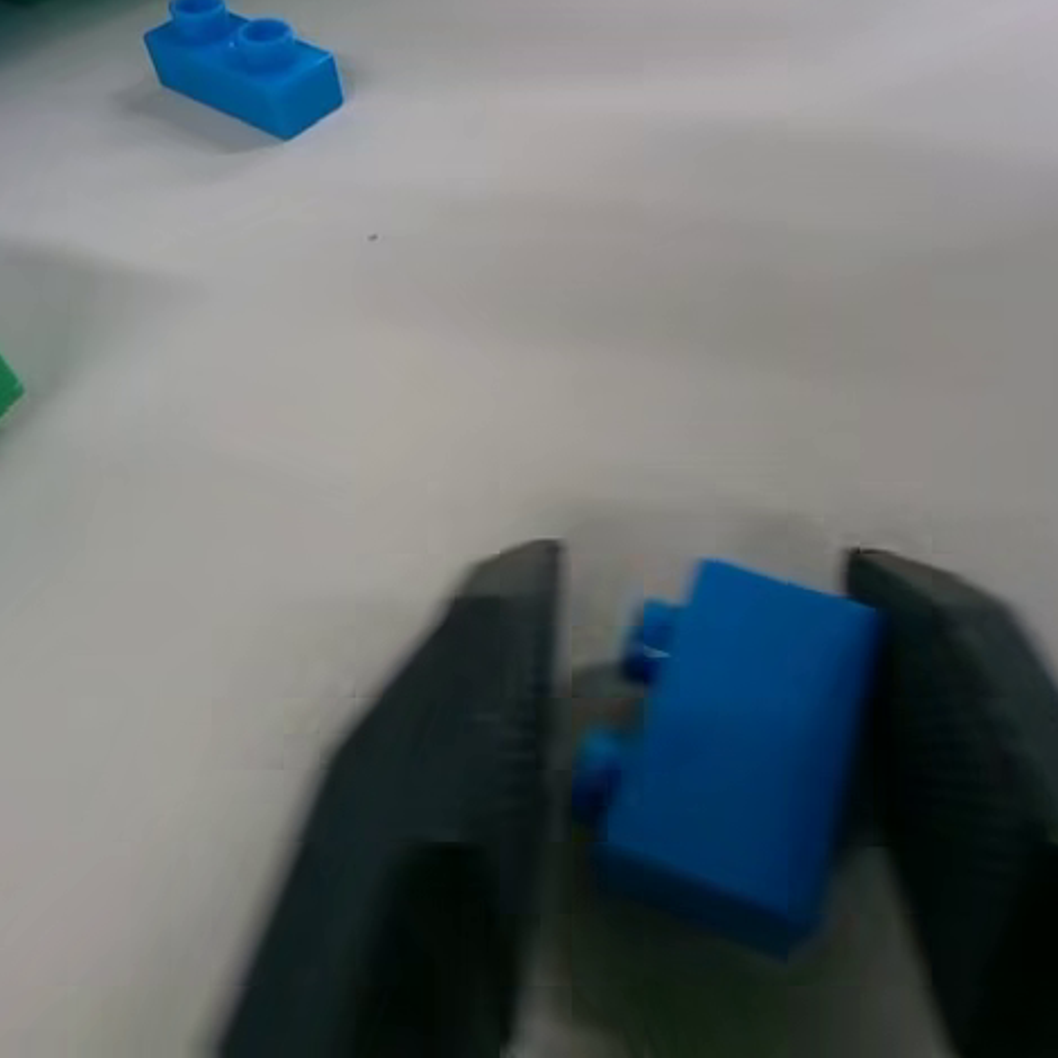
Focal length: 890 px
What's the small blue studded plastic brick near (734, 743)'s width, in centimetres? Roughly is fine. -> approx. 2 centimetres
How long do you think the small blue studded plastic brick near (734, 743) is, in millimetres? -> approx. 34 millimetres
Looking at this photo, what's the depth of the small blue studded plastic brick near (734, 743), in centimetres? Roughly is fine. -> approx. 8 centimetres
